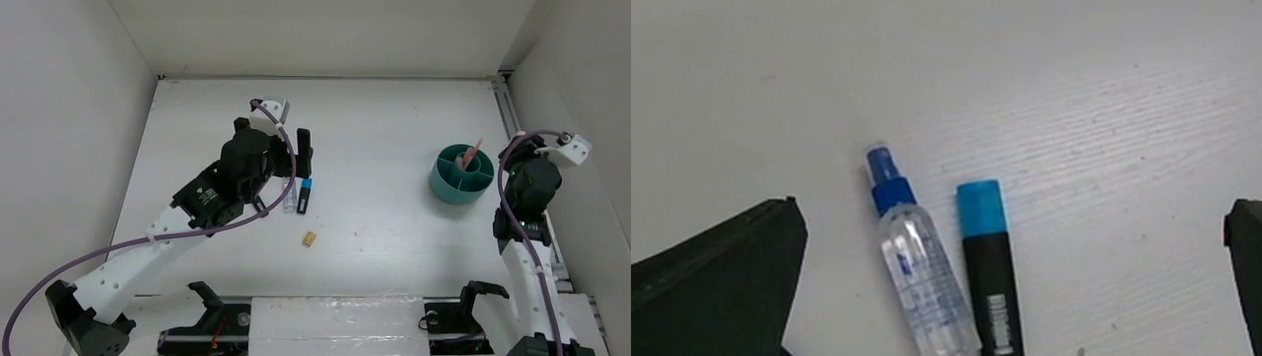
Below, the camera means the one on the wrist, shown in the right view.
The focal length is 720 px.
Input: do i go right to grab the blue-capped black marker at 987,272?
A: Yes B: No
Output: B
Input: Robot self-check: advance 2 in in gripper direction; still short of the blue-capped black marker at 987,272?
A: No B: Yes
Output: B
